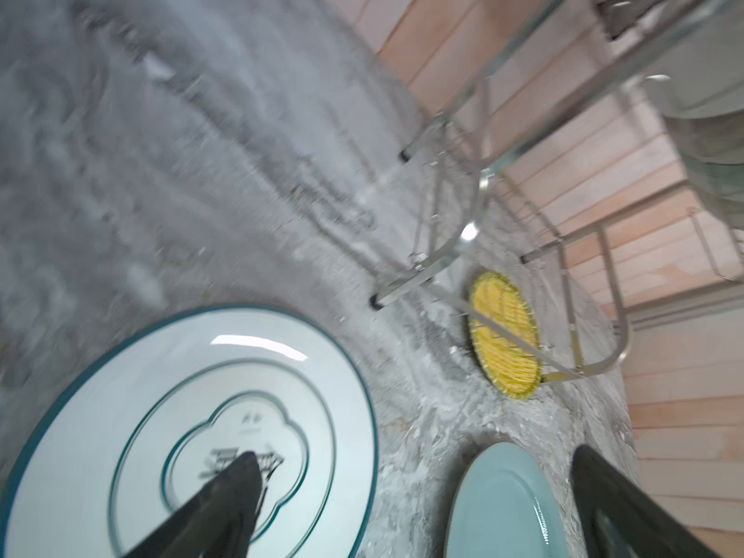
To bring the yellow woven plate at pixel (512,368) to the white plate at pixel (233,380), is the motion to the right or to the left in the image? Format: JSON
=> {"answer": "left"}
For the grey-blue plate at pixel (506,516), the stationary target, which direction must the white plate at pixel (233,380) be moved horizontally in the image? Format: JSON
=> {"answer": "right"}
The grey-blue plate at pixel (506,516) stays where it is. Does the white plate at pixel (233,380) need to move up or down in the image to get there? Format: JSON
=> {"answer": "down"}
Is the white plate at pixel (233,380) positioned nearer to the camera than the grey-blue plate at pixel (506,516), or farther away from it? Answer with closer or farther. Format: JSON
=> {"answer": "closer"}
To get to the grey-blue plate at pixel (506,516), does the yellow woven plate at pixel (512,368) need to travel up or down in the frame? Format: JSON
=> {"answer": "down"}
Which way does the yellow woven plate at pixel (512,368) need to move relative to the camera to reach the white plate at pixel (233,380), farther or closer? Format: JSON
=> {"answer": "closer"}
